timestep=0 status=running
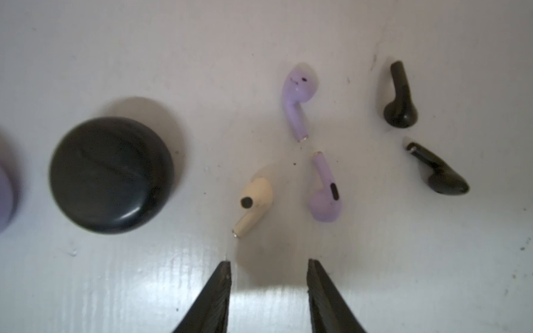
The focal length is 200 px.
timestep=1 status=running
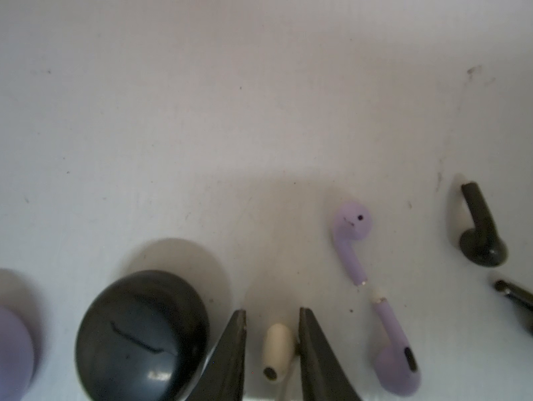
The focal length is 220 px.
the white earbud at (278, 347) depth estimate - 9.5 centimeters.
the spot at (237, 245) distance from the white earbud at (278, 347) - 4.3 centimeters.
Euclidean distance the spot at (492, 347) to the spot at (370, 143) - 9.5 centimeters.
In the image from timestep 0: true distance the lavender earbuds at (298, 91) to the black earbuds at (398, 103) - 5.0 centimeters.
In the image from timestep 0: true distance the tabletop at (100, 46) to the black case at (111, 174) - 6.3 centimeters.
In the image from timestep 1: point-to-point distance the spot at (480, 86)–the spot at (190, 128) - 13.8 centimeters.
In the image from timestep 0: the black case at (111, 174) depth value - 8.6 centimeters.
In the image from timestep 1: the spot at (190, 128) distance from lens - 10.8 centimeters.
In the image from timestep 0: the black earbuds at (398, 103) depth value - 9.7 centimeters.
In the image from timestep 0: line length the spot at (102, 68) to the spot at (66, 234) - 8.0 centimeters.
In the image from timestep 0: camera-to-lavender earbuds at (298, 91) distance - 9.4 centimeters.
